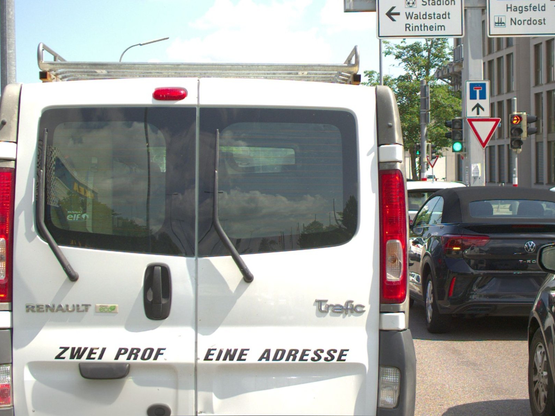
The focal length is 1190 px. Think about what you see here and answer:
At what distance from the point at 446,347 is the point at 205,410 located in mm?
6706

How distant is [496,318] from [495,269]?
627mm

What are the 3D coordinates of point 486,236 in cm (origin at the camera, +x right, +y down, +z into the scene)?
(202, 27, 1152)

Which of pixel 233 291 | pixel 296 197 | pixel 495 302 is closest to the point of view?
pixel 233 291

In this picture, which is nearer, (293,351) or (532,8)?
(293,351)

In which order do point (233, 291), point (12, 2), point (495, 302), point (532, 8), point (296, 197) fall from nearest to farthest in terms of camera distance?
point (233, 291) < point (296, 197) < point (495, 302) < point (12, 2) < point (532, 8)

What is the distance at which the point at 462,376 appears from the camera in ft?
31.4

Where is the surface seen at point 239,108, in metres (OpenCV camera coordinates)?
(-0.16, -0.41, 4.97)

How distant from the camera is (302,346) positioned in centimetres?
491

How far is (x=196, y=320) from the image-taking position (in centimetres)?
488

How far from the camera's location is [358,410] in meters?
4.89

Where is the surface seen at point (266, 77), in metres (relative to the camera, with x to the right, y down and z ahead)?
(-0.05, -0.56, 5.11)

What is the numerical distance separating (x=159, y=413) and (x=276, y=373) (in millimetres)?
515

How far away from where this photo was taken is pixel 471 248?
11.7m

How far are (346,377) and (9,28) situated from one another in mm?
9103

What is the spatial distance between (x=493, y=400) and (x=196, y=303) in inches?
166

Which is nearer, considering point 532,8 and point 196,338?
point 196,338

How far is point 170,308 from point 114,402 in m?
0.45

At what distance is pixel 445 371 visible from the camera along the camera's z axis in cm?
978

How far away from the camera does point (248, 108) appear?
16.3ft

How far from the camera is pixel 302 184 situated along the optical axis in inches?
279

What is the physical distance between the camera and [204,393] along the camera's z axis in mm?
4823

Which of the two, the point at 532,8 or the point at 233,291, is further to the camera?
the point at 532,8
